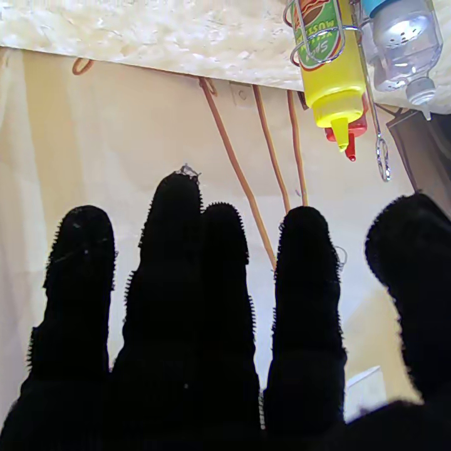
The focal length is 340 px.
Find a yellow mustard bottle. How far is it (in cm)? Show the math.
Pixel: (333, 79)
Opposite edges: (302, 78), (361, 67)
Size in the image = sqrt((361 - 302)^2 + (78 - 67)^2) = 60 px
True size ≈ 4.5 cm
Depth = focal length * true size / size in the image = 340 * 4.5 / 60 = 25.5 cm
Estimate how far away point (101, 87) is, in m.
0.358
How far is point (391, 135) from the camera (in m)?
0.662
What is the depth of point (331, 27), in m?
0.262
